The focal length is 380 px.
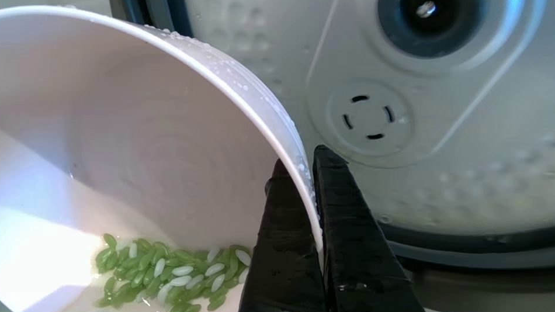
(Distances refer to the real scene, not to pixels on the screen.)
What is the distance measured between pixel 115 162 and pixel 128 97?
1.28 inches

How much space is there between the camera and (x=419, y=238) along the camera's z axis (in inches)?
7.17

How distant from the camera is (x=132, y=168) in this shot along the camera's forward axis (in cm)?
17.1

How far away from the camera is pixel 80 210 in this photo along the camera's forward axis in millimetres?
176

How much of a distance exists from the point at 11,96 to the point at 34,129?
0.060 ft

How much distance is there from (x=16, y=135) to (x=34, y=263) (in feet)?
0.19

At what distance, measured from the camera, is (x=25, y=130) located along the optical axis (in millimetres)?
154

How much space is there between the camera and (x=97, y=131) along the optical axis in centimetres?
16.4

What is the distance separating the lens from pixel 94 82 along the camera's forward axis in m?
0.15

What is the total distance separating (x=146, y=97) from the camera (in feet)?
0.51

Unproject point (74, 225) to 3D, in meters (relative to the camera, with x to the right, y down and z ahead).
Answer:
(-0.095, 0.032, 0.176)

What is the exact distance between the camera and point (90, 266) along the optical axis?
0.18 metres

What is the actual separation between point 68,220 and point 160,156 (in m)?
0.06

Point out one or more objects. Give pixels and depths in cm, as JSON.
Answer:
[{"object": "bowl", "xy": [82, 139], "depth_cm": 16.6}]

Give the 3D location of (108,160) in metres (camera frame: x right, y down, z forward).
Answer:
(-0.075, 0.002, 0.170)
